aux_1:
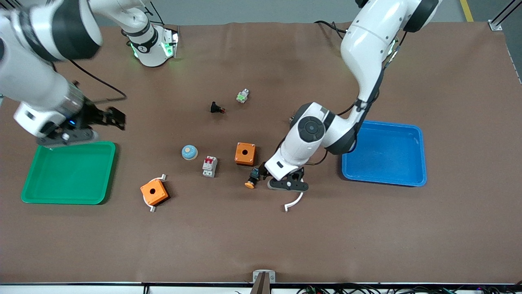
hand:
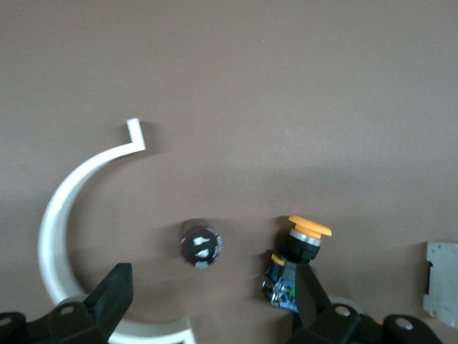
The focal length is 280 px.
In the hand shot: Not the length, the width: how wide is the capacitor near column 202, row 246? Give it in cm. 2.9 centimeters
